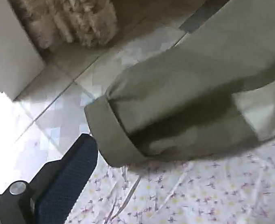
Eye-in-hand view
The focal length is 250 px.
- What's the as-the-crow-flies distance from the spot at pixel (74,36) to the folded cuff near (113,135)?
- 131.3cm
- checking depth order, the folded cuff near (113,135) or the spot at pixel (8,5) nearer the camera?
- The folded cuff near (113,135)
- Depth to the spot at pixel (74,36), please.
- 139.9cm
